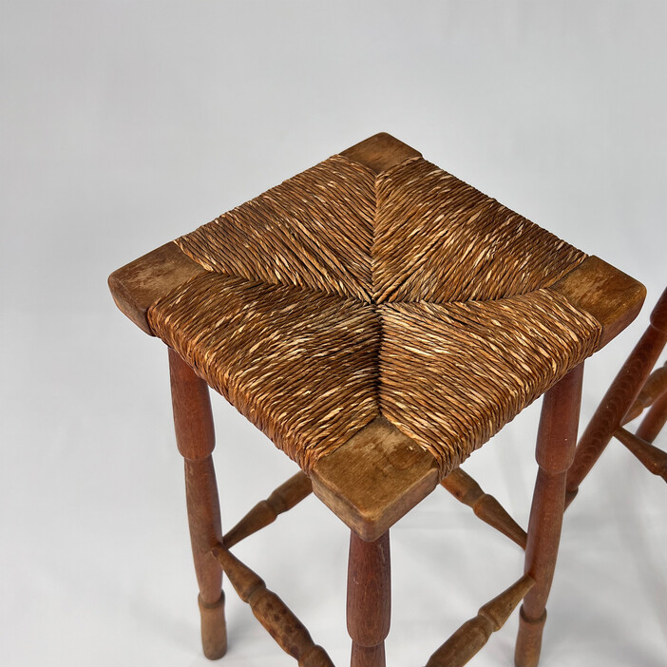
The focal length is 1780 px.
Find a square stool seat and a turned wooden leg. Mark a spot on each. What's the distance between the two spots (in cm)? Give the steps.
Square stool seat: at (376, 320), depth ≈ 149.2 cm
Turned wooden leg: at (200, 497), depth ≈ 167.7 cm
Gap in the image plane ≈ 23.1 cm
Depth gap = 167.7 - 149.2 = 18.5 cm
Distance = √(gap in the image plane² + depth gap²) = √(23.1² + 18.5²) = 29.6 cm
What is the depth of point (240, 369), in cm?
145.1
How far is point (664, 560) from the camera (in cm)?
193.6
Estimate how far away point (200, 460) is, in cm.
165.5
